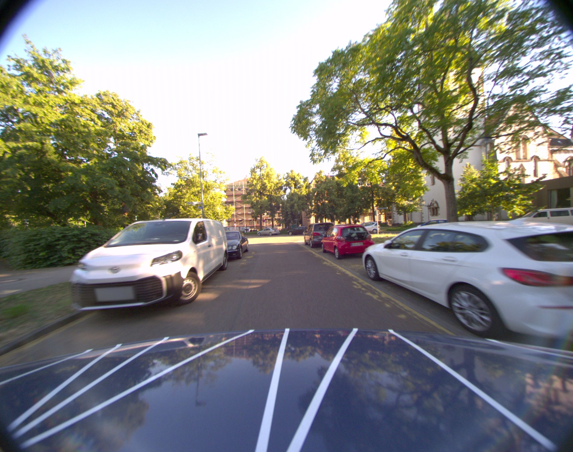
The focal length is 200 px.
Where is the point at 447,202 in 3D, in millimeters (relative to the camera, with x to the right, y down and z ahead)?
(9324, -1490, 11744)

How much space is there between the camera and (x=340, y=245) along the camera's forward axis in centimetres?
833

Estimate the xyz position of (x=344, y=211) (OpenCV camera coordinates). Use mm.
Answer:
(9611, -2829, 33754)

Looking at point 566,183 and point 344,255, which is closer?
point 344,255

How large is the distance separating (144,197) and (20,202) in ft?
21.1

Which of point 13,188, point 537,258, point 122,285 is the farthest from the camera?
point 13,188

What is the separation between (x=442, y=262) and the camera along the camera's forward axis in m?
3.32

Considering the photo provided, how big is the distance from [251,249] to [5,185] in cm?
1303

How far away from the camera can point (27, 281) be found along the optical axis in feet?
23.9

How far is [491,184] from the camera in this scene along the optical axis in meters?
15.6

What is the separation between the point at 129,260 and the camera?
365 cm

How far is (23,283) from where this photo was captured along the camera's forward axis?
7028 millimetres

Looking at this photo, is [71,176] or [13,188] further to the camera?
[71,176]

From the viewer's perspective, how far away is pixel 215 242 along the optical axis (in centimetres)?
640

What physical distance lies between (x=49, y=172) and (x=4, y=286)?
30.3ft

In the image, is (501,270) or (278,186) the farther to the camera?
(278,186)

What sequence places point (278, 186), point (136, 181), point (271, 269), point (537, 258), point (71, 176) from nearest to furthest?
1. point (537, 258)
2. point (271, 269)
3. point (71, 176)
4. point (136, 181)
5. point (278, 186)

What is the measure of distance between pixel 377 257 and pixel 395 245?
2.22 feet

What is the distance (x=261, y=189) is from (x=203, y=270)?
42.6 m

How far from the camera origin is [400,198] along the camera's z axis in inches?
1104

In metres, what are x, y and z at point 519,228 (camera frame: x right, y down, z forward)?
(22.73, 0.00, 19.73)

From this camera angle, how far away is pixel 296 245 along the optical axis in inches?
667

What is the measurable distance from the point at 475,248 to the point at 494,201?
718 inches
